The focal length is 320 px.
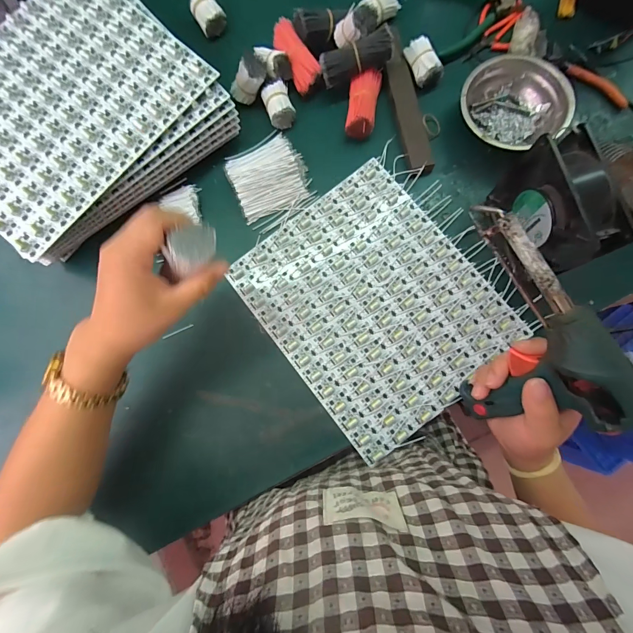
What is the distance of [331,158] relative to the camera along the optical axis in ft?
1.44

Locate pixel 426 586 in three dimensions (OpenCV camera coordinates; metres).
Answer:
(0.063, 0.155, 0.186)

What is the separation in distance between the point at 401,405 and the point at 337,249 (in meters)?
0.20

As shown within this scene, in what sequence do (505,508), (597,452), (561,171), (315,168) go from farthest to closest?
(597,452)
(315,168)
(561,171)
(505,508)

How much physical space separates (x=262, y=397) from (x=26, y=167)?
36.2cm

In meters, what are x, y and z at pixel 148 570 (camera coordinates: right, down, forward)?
(-0.145, 0.219, 0.280)

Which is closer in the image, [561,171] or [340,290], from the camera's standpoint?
[561,171]

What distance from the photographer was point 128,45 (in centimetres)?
37.3

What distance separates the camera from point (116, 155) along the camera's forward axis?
355 mm

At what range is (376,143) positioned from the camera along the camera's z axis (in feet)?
1.43

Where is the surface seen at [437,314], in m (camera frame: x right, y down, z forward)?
(0.144, -0.002, 0.387)

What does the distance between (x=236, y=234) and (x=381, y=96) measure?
27.5 cm

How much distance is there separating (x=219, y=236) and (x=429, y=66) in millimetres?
345

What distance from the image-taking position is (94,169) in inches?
13.89

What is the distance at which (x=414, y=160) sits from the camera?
408 millimetres

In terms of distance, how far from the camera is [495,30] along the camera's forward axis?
44.8 centimetres

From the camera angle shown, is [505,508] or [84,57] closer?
[505,508]

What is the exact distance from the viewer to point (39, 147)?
1.167 ft

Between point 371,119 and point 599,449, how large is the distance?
37.10 inches

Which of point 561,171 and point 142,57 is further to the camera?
point 142,57

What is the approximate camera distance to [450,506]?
23.7 cm

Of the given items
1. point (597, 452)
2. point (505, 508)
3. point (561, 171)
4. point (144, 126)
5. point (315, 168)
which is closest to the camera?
point (505, 508)

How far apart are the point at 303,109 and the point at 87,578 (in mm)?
534
